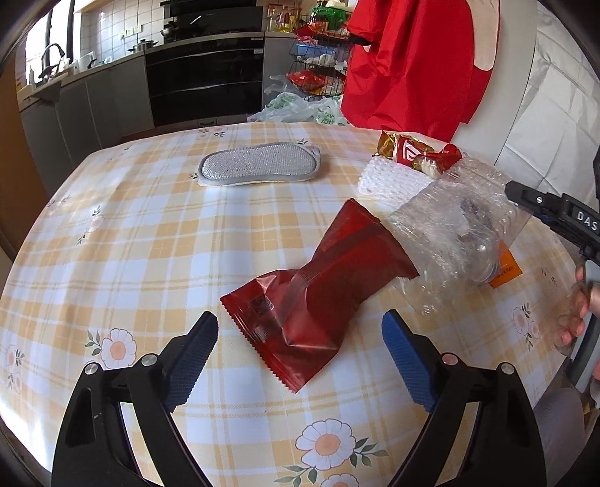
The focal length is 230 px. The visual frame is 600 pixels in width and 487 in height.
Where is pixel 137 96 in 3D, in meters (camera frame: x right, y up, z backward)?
(-1.240, 1.170, -1.148)

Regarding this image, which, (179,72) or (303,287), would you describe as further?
(179,72)

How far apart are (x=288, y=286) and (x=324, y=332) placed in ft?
0.13

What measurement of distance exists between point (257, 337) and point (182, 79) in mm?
1872

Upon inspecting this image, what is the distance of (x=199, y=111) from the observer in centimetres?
145.3

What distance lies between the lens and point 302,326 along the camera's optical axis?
0.14 meters

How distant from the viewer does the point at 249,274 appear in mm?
190

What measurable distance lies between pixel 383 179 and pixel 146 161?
1.198ft

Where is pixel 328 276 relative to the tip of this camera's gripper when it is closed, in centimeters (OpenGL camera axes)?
(1.9, 1.7, -1.4)

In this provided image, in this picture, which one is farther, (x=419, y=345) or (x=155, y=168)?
(x=155, y=168)

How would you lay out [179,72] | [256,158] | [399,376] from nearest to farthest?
[399,376] < [256,158] < [179,72]

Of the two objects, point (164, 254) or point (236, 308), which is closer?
point (236, 308)

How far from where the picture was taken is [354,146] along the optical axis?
380 mm

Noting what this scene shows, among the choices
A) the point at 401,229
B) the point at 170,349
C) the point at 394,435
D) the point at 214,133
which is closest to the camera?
the point at 170,349

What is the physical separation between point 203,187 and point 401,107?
0.48m

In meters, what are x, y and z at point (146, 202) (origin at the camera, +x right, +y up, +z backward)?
(-0.189, 0.057, -0.238)

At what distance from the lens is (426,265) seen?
0.18 metres

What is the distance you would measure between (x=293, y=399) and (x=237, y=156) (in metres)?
0.28

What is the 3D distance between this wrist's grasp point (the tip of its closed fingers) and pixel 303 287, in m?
0.02

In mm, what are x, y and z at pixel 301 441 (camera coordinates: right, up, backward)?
(2, -124, -110)

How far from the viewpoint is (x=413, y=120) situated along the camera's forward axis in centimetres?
45.3

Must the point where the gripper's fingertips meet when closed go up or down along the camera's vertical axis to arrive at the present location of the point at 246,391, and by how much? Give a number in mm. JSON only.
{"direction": "down", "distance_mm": 60}

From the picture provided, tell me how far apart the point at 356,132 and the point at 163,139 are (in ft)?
1.31

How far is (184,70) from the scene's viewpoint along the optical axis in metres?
1.14

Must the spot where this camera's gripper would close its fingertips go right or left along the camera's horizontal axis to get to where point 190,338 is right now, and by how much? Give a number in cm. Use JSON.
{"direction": "left", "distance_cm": 4.5}

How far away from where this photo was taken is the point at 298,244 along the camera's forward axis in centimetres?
21.6

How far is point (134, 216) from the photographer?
22.1 cm
